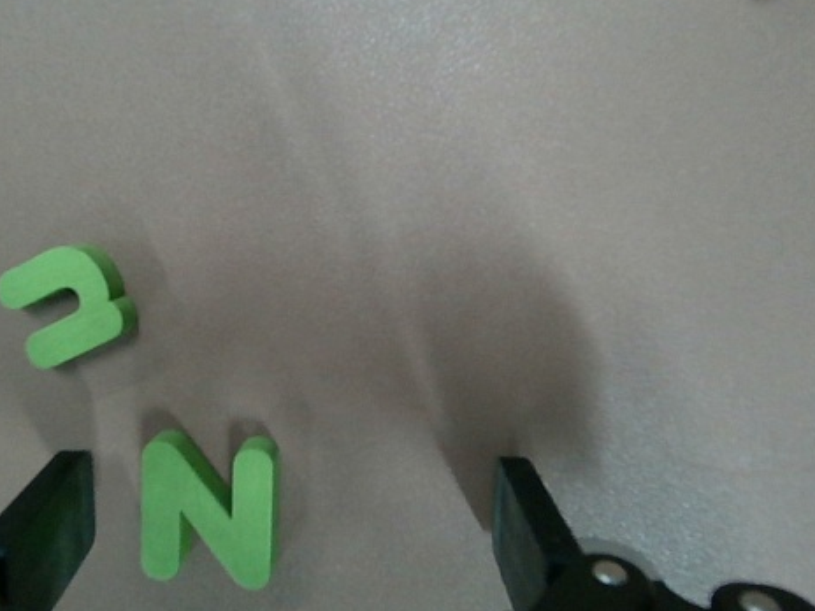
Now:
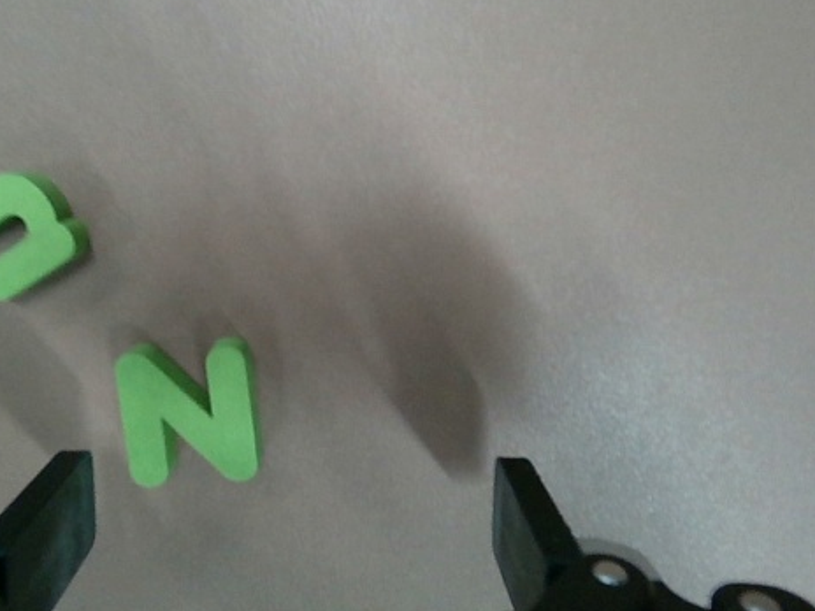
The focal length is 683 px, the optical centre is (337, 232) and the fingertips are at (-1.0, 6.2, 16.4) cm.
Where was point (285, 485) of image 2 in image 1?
[295, 598]
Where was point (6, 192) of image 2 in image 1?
[64, 264]
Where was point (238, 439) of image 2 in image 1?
[253, 546]
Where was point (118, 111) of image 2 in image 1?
[184, 199]
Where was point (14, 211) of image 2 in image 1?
[69, 284]
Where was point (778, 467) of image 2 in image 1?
out of view
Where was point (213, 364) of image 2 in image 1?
[240, 464]
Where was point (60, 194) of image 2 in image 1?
[116, 272]
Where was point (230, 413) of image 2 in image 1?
[250, 517]
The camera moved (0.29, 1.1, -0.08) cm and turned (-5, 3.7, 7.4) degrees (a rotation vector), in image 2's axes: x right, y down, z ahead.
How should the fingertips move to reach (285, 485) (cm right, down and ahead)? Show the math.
In image 1: (295, 598)
Lens distortion: small
With the camera's turn undone = (295, 598) rotated by (5, -3.7, -7.4) degrees = (295, 531)
Shift in y = 531 - 485 = 46 px
Pixels from centre = 531 - 232 = 299 px
Depth = (focal length * move down - pixels from centre * move ahead) / shift = (683 * 1.1 - 299 * (-0.08)) / 46 = (751.3 - (-23.92)) / 46 = 775.22 / 46 = 16.9 cm
Right of the camera = (x - centre x) * depth / focal length = (285 - 337) * 16.9 / 683 = -1.3 cm
Down from the camera = (y - centre y) * depth / focal length = (485 - 232) * 16.9 / 683 = 6.3 cm
Offset = (right, down, depth) - fingertips = (-1.3, 6.3, 16.9) - (-1.0, 6.2, 16.4) = (-0.3, 0.1, 0.5) cm
If I closed now, would that point be between the fingertips? yes
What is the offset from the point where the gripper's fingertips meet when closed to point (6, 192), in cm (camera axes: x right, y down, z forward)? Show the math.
In image 1: (64, 264)
Lens distortion: small
With the camera's turn undone = (64, 264) rotated by (5, -3.7, -7.4) degrees = (15, 243)
Shift in y = 243 - 192 = 51 px
Pixels from centre = 243 - 232 = 11 px
Depth = (focal length * move down - pixels from centre * move ahead) / shift = (683 * 1.1 - 11 * (-0.08)) / 51 = (751.3 - (-0.88)) / 51 = 752.18 / 51 = 14.7 cm
Right of the camera = (x - centre x) * depth / focal length = (6 - 337) * 14.7 / 683 = -7.1 cm
Down from the camera = (y - centre y) * depth / focal length = (192 - 232) * 14.7 / 683 = -0.9 cm
Offset = (right, down, depth) - fingertips = (-7.1, -0.9, 14.7) - (-1.0, 6.2, 16.4) = (-6.1, -7.1, -1.7) cm
If I closed now, would that point be between the fingertips? no
